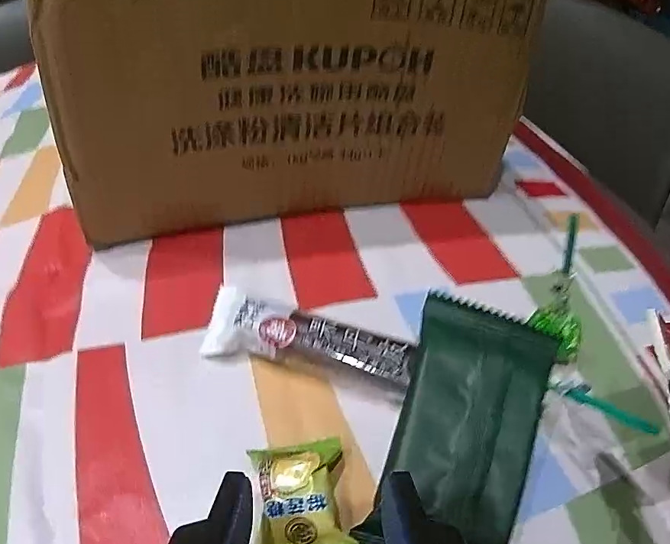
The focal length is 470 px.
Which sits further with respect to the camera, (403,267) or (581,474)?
(403,267)

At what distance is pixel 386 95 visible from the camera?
0.212 metres

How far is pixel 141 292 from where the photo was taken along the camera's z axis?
20.4cm

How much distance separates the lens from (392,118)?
0.222 meters

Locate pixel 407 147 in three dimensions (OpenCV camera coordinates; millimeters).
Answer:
(37, -66, 236)

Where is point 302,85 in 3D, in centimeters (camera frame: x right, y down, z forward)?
(-1.4, -8.3, 19.7)

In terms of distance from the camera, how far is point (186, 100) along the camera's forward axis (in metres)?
0.185

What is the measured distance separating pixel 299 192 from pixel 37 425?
0.164 meters

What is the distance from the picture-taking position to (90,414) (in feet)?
0.508

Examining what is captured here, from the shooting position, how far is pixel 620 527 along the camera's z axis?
5.32 inches

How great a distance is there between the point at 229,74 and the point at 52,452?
16.5 cm

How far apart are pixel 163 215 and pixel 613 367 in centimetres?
23.0

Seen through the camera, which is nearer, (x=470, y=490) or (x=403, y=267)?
(x=470, y=490)

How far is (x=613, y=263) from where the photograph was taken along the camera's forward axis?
0.253 m

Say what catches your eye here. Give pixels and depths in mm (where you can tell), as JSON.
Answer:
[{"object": "black-and-white bar", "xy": [315, 347], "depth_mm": 168}, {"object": "dark green packet", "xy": [469, 426], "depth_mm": 138}, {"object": "green lollipop", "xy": [557, 324]}, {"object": "open cardboard box", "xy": [286, 98], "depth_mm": 199}, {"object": "light green candy", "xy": [303, 507], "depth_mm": 130}]

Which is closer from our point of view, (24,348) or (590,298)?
(24,348)

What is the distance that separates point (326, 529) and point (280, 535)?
1.4cm

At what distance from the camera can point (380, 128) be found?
224 mm
